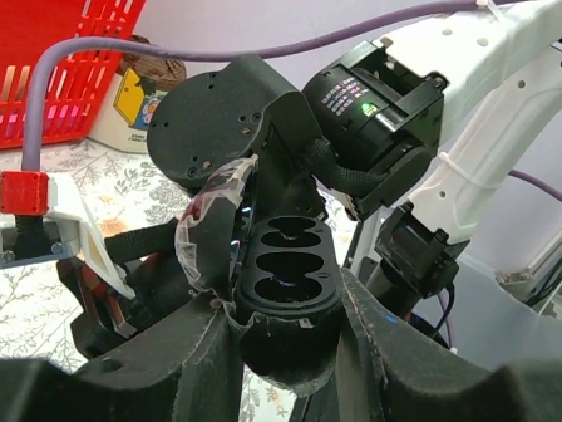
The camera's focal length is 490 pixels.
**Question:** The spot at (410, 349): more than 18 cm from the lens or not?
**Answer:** nope

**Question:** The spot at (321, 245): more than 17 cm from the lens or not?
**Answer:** nope

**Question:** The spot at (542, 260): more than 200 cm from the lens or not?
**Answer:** nope

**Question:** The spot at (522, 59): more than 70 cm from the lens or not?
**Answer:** nope

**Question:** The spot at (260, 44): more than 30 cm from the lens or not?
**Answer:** yep

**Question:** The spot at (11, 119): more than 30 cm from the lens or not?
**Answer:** yep

